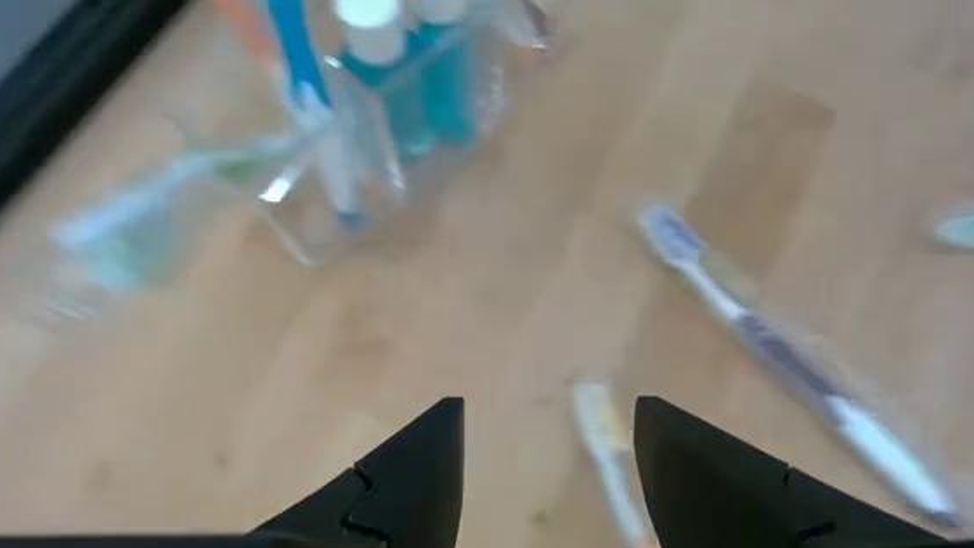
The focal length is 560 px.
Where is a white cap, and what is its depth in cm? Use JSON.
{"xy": [364, 37], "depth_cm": 19.2}
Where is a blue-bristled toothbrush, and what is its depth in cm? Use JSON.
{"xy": [676, 243], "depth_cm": 25.5}
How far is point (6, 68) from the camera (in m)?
0.283
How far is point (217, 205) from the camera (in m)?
0.276
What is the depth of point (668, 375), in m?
0.249
